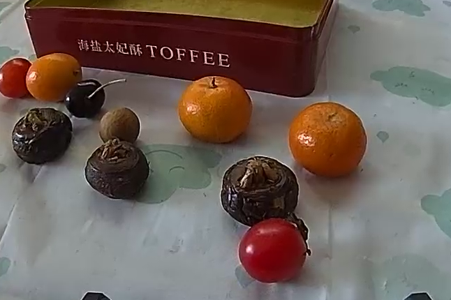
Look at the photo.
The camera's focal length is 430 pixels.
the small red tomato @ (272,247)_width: 1.1 inches.
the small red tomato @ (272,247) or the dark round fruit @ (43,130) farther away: The dark round fruit.
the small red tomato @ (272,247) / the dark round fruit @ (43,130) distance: 6.0 inches.
